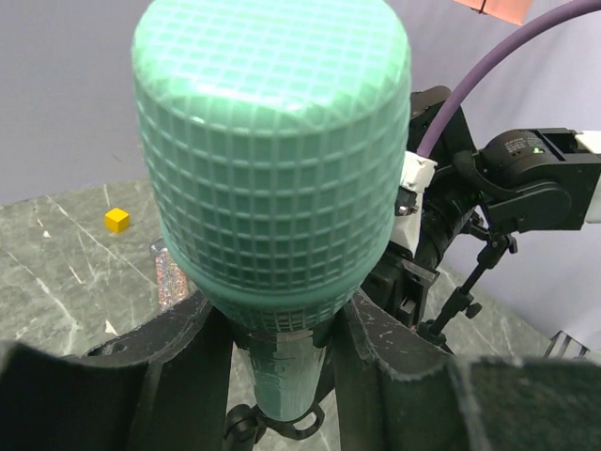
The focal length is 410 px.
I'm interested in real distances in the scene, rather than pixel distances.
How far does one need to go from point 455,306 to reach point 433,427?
0.498 metres

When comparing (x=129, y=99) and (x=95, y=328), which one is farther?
(x=129, y=99)

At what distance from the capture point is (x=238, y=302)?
0.077 metres

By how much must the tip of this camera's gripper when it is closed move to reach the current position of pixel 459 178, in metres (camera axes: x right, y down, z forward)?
(0.126, -0.054, 0.158)

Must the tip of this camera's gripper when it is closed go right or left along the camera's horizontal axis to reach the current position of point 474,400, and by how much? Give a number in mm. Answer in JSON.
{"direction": "right", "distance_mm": 19}

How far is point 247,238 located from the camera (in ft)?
0.202

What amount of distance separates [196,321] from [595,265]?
796mm

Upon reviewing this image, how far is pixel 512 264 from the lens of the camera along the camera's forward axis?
2.551 feet

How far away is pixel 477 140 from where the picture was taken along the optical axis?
75.9 cm

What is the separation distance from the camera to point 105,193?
0.696m

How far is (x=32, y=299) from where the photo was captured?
0.501 meters

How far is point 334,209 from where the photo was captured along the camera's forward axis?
0.060m

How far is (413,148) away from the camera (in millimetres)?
282

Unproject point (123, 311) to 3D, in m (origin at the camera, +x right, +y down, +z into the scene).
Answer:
(-0.229, 0.111, 0.523)

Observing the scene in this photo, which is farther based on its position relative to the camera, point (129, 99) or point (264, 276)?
point (129, 99)

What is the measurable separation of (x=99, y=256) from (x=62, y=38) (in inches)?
11.85

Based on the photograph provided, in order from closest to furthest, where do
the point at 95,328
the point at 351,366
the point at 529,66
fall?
1. the point at 351,366
2. the point at 95,328
3. the point at 529,66

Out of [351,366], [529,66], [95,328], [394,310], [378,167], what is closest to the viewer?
[378,167]

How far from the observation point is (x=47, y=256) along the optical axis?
0.556 m

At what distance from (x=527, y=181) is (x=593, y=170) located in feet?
0.141

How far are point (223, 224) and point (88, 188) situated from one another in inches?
28.51

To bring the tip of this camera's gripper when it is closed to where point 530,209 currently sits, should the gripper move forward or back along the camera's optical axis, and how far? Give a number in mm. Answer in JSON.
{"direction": "forward", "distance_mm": 136}

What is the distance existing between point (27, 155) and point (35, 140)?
0.086ft

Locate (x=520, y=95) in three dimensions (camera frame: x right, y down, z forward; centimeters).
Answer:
(37.9, -22.3, 68.9)

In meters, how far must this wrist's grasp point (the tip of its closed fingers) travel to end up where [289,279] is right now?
0.080

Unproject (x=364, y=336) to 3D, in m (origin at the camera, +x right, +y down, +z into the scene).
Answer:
(0.013, 0.023, 0.084)

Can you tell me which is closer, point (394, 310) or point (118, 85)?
point (394, 310)
